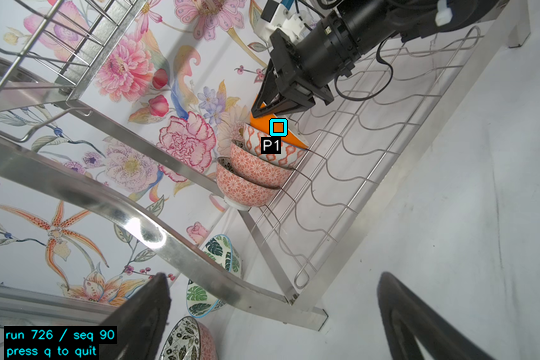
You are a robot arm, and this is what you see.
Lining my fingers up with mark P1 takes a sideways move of 0.7 centimeters right.
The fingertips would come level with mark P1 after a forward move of 23.2 centimeters.
